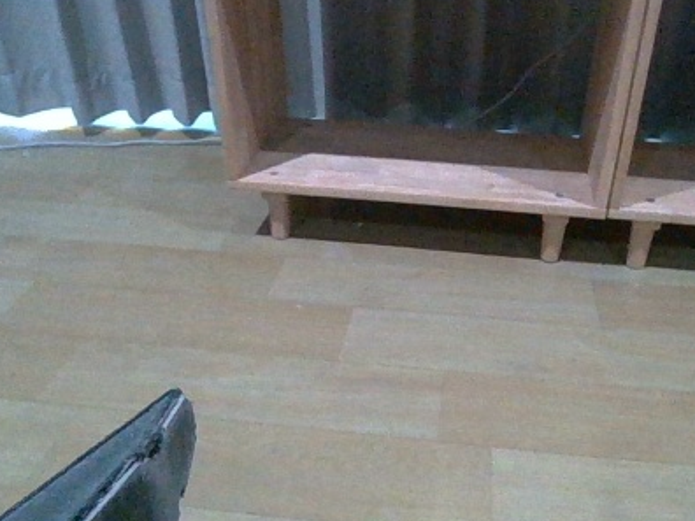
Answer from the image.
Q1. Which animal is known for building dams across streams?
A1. The beaver is known for building dams across streams.

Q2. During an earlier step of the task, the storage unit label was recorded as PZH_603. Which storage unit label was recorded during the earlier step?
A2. The recorded storage unit label was PZH_603.

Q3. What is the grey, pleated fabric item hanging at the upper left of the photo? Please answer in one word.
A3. Curtain

Q4. Estimate the distance from the camera to the spot at (x=673, y=272). Answer in a sentence.
A4. The depth is 1.098 m.

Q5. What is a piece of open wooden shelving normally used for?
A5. It is normally used for storing or displaying items.

Q6. depth of the floor at (x=427, y=337)
Tell me briefly.
A6. Close to 0.992 m.

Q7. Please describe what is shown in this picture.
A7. The picture shows a room with a light wood-patterned floor, wooden open-fronted furniture on short legs, grey curtains behind it, and a dark gripper finger at the lower left.

Q8. Please give distance of the floor at (x=427, y=337) from the spot at (x=51, y=255). Tell me briefly.
A8. Somewhere around 0.652 m.

